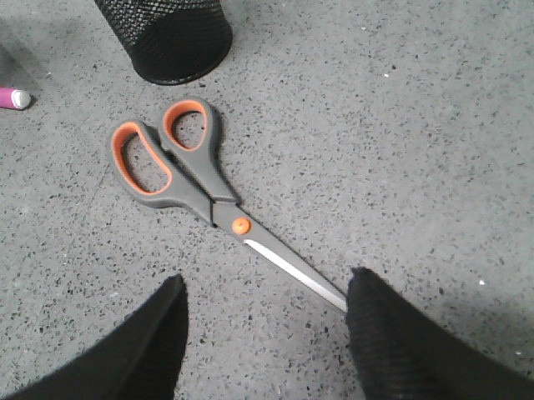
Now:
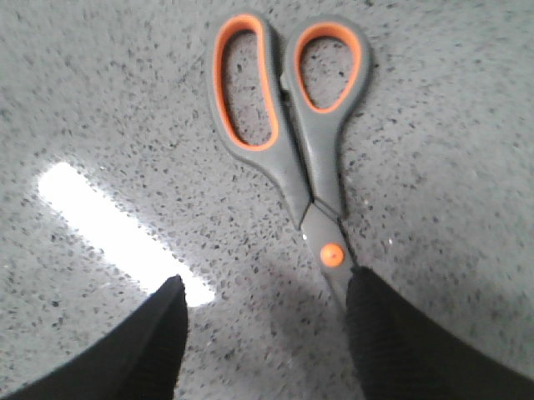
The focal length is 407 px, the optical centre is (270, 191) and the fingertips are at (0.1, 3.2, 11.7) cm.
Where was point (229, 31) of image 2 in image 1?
[119, 138]
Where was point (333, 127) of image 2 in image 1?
[205, 152]
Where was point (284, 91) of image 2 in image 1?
[167, 152]
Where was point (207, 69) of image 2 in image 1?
[113, 166]
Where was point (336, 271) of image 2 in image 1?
[250, 235]
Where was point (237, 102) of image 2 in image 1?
[142, 176]
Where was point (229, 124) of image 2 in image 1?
[138, 187]
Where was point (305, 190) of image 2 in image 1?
[204, 196]
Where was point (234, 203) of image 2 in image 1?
[165, 236]
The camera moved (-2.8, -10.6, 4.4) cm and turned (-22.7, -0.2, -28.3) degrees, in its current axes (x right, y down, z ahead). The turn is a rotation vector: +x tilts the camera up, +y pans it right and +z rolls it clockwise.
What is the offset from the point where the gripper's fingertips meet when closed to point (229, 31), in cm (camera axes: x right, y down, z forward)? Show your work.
Match in image 1: (119, 138)
Lens distortion: small
Without the rotation = (119, 138) rotated by (22.7, 0.2, 28.3) degrees = (188, -121)
Disparity in y = -121 - 31 = -152 px
Pixels from centre = -121 - 191 = -312 px
Depth = (focal length * move down - pixels from centre * move ahead) / disparity = (407 * (-10.6) - (-312) * 4.4) / (-152) = (-4314.2 - (-1372.8)) / (-152) = -2941.4 / (-152) = 19.4 cm
Right of the camera = (x - centre x) * depth / focal length = (229 - 270) * 19.4 / 407 = -2.0 cm
Down from the camera = (y - centre y) * depth / focal length = (31 - 191) * 19.4 / 407 = -7.6 cm
From the fingertips = (right, down, depth) - fingertips = (-2.0, -7.6, 19.4) - (0.1, 3.2, 11.7) = (-2.1, -10.8, 7.7) cm
If I closed now, would that point be between the fingertips? no
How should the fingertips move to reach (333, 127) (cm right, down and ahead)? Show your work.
Match in image 1: (205, 152)
Lens distortion: small
Without the rotation = (205, 152) rotated by (22.7, 0.2, 28.3) degrees = (271, -51)
Disparity in y = -51 - 127 = -178 px
Pixels from centre = -51 - 191 = -242 px
Depth = (focal length * move down - pixels from centre * move ahead) / disparity = (407 * (-10.6) - (-242) * 4.4) / (-178) = (-4314.2 - (-1064.8)) / (-178) = -3249.4 / (-178) = 18.3 cm
Right of the camera = (x - centre x) * depth / focal length = (333 - 270) * 18.3 / 407 = 2.8 cm
Down from the camera = (y - centre y) * depth / focal length = (127 - 191) * 18.3 / 407 = -2.9 cm
From the fingertips = (right, down, depth) - fingertips = (2.8, -2.9, 18.3) - (0.1, 3.2, 11.7) = (2.7, -6.1, 6.6) cm
If I closed now, would that point be between the fingertips? no
